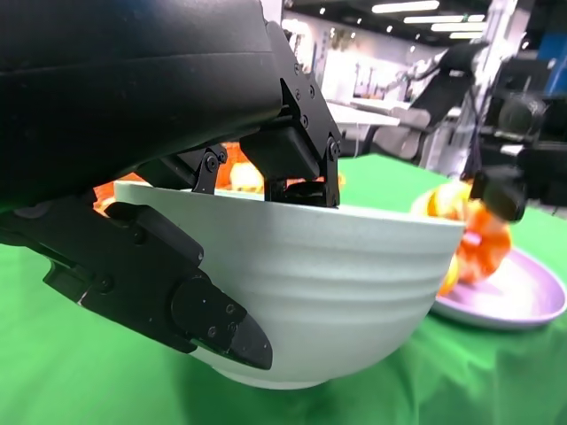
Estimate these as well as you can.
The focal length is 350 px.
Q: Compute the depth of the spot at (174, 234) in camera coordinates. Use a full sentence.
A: The depth of the spot at (174, 234) is 10.8 centimetres.
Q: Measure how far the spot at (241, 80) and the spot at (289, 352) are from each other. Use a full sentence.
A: Going straight from the spot at (241, 80) to the spot at (289, 352) covers 11.7 centimetres.
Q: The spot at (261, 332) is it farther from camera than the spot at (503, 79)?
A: no
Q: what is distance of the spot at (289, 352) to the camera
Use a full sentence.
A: The distance from the camera to the spot at (289, 352) is 15.4 centimetres.
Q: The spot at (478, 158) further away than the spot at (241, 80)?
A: yes
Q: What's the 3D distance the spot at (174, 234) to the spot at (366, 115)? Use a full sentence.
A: The 3D distance between the spot at (174, 234) and the spot at (366, 115) comes to 151.7 centimetres.
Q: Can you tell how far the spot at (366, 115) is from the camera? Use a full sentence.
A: The picture puts the spot at (366, 115) at a depth of 151.4 centimetres.
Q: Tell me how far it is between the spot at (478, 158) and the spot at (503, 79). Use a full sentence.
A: From the spot at (478, 158) to the spot at (503, 79) it is 84.2 centimetres.
